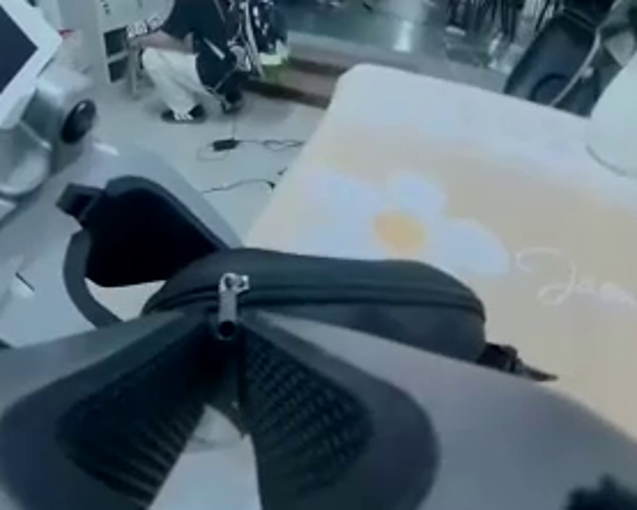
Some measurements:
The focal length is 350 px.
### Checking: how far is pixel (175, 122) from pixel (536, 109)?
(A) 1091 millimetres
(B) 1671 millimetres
B

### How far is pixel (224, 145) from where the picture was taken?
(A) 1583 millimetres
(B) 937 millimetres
A

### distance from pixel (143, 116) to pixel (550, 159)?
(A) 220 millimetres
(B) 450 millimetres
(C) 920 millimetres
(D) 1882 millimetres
D

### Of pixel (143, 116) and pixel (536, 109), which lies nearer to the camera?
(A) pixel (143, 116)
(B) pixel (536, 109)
B

